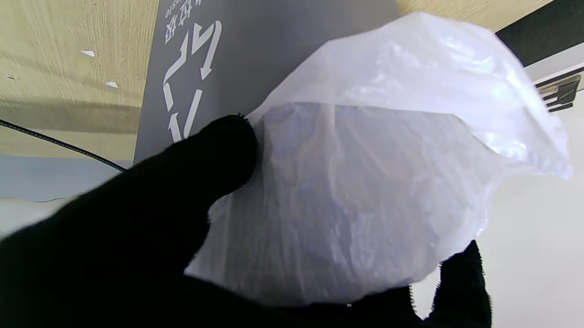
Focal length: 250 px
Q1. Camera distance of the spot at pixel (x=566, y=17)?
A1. 0.263 m.

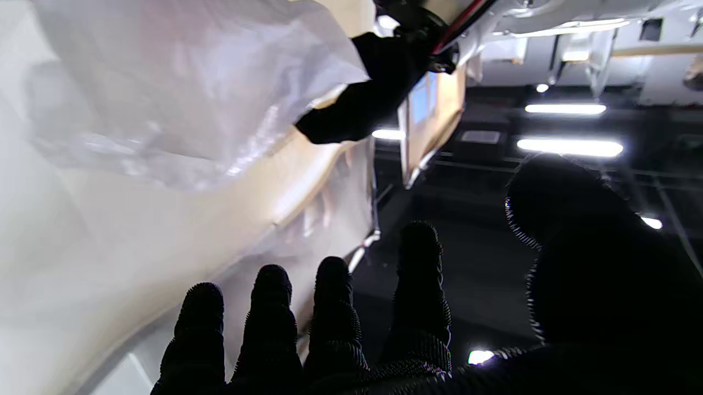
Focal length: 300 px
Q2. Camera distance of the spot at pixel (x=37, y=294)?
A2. 0.346 m.

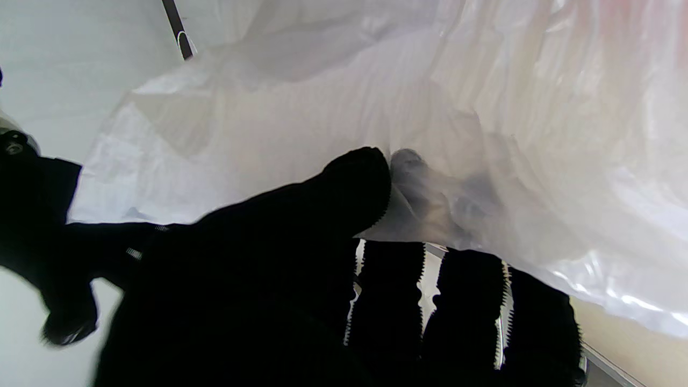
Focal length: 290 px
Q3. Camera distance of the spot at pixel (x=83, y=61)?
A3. 0.864 m.

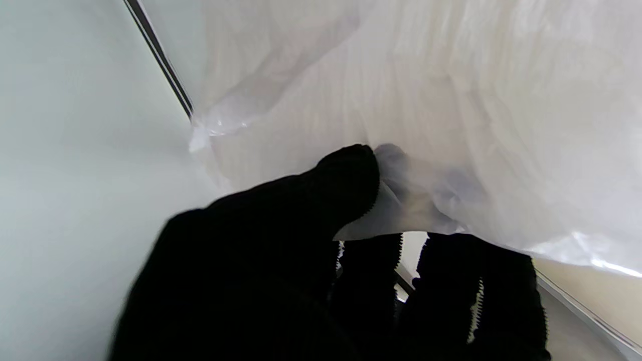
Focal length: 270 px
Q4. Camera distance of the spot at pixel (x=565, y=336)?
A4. 0.267 m.

